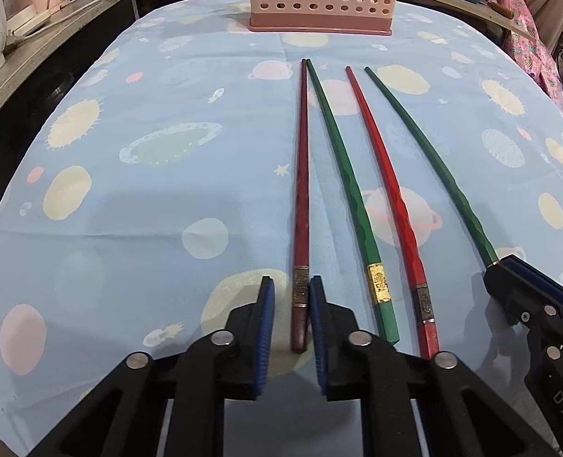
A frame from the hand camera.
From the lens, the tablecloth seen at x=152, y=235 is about fourteen centimetres away.
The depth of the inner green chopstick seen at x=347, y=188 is sixteen centimetres.
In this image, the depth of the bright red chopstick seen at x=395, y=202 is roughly fifteen centimetres.
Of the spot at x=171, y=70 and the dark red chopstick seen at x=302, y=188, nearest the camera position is the dark red chopstick seen at x=302, y=188.
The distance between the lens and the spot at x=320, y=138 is eighteen centimetres.
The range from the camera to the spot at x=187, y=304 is thirteen centimetres.
